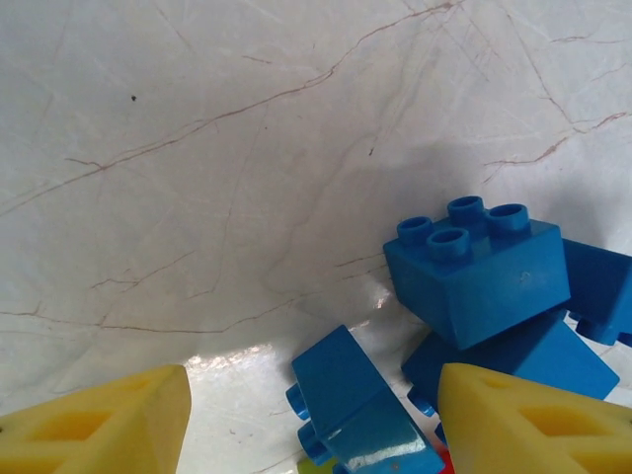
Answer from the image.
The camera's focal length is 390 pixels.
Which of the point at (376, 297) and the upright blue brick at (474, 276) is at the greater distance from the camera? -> The point at (376, 297).
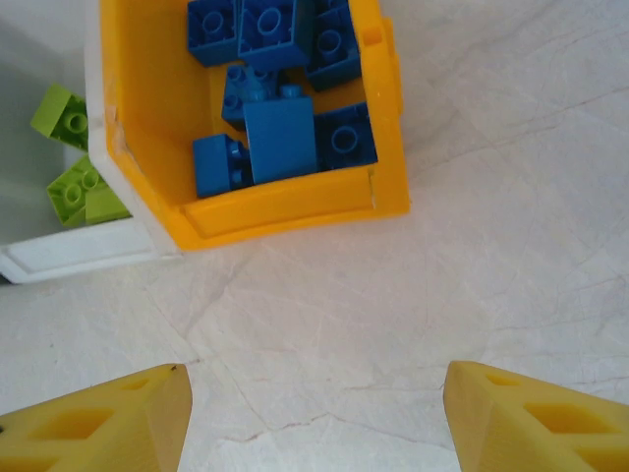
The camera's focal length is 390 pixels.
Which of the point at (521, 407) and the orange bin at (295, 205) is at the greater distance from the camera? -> The orange bin at (295, 205).
